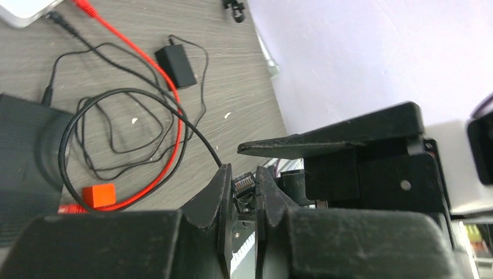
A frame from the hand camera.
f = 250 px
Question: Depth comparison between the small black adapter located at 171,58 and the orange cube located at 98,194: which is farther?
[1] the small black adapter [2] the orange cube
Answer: 1

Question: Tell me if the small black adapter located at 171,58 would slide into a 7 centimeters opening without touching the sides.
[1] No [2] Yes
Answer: 2

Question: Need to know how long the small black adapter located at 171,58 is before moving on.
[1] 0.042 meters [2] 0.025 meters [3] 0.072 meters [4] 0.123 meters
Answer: 3

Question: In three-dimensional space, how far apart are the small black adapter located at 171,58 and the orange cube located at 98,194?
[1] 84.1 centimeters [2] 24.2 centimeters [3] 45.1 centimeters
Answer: 2

